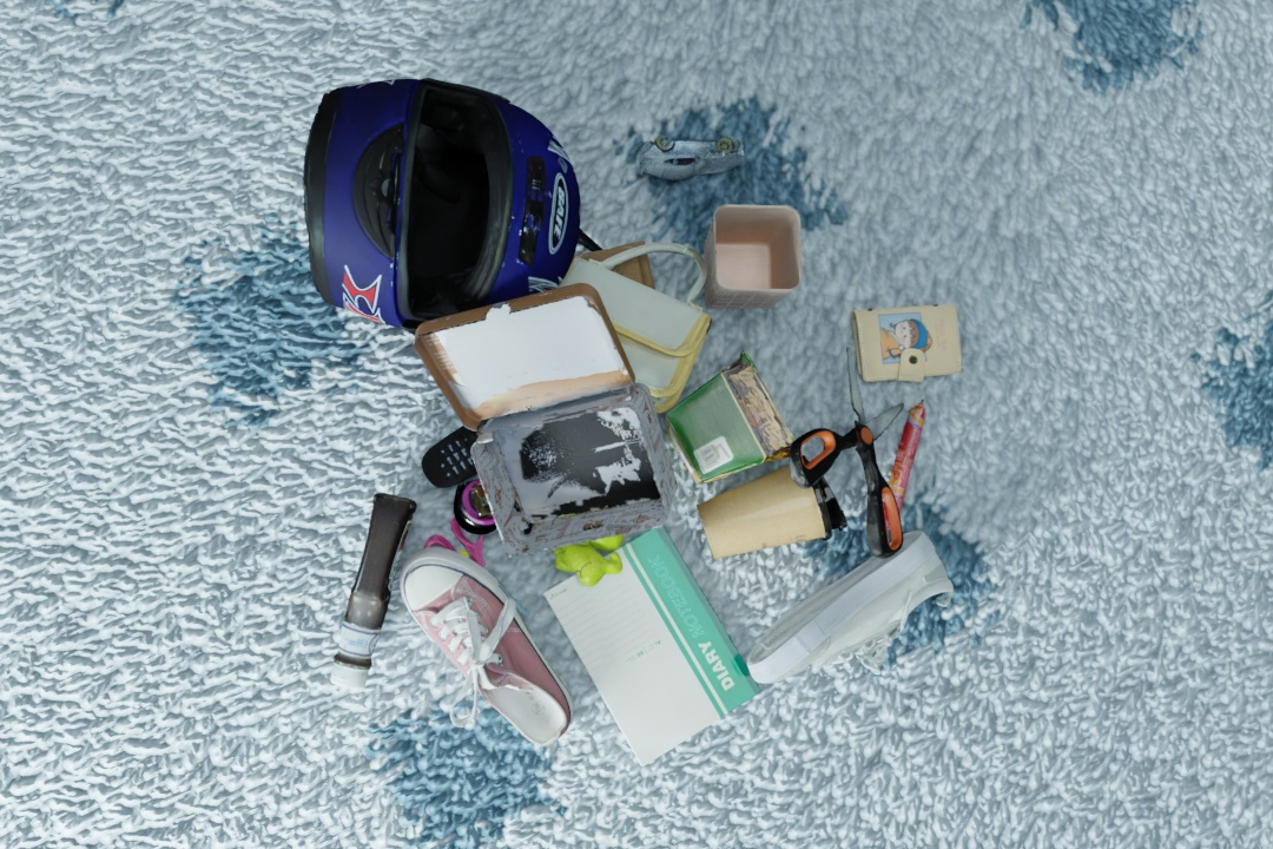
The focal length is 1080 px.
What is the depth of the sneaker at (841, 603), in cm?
112.9
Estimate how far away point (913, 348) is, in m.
1.19
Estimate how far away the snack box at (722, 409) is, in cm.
112.5
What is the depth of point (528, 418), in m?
0.98
